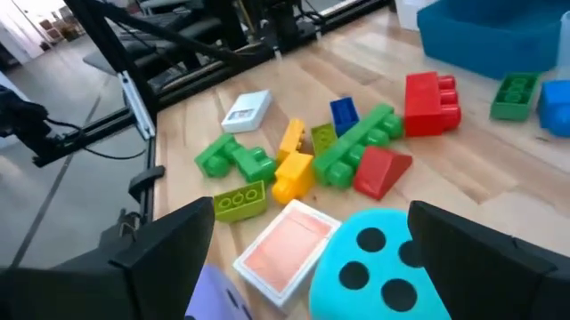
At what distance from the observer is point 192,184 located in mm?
415

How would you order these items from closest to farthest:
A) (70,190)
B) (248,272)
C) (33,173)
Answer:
(248,272)
(70,190)
(33,173)

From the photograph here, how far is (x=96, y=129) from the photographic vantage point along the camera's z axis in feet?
2.159

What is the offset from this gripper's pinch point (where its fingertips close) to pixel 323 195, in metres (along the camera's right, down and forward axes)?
(0.032, 0.019, 0.214)

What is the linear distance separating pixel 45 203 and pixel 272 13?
2.586 m

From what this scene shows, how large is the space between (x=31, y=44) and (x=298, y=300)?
5561mm

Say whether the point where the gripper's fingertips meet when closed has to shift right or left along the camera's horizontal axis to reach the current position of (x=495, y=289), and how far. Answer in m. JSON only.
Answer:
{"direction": "right", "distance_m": 0.039}

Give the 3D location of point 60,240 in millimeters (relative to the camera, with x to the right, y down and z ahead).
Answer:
(-1455, 511, 1854)

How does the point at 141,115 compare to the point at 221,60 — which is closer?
the point at 141,115

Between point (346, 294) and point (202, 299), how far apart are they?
91mm

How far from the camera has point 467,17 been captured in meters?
0.480

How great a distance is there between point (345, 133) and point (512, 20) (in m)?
0.393

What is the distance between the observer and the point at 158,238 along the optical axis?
72mm

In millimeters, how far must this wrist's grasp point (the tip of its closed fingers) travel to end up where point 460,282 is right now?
50

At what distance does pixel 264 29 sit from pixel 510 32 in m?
0.586

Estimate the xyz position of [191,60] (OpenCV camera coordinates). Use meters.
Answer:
(-0.282, -0.300, 0.861)

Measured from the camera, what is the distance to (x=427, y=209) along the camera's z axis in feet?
0.316

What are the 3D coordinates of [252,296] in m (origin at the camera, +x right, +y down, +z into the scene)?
(-0.030, 0.122, 0.260)

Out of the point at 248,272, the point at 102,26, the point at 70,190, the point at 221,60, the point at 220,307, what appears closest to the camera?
the point at 220,307

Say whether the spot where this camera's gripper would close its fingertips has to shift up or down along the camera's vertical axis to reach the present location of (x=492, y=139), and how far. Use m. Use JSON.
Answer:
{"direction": "up", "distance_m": 0.042}

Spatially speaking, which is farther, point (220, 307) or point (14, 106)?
point (14, 106)

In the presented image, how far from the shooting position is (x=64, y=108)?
3.585m

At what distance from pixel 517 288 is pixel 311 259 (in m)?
0.196

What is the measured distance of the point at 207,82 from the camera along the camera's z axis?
0.671 meters

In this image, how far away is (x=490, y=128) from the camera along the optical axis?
31.9 centimetres

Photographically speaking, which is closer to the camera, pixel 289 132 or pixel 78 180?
pixel 289 132

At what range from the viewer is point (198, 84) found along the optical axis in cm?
66.6
